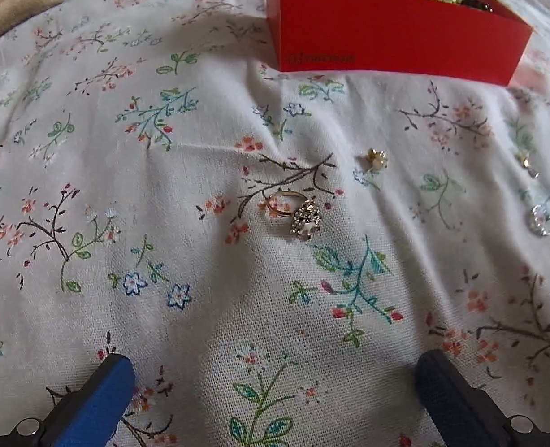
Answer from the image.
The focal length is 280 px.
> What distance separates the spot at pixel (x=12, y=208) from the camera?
around 0.143 meters
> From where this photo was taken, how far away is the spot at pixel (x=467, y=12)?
around 0.148 meters
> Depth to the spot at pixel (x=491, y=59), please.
around 0.176 meters
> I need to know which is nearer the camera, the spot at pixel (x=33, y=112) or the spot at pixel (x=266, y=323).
the spot at pixel (x=266, y=323)
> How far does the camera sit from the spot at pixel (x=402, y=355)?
around 0.096 meters
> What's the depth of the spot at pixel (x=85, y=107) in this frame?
around 0.176 meters
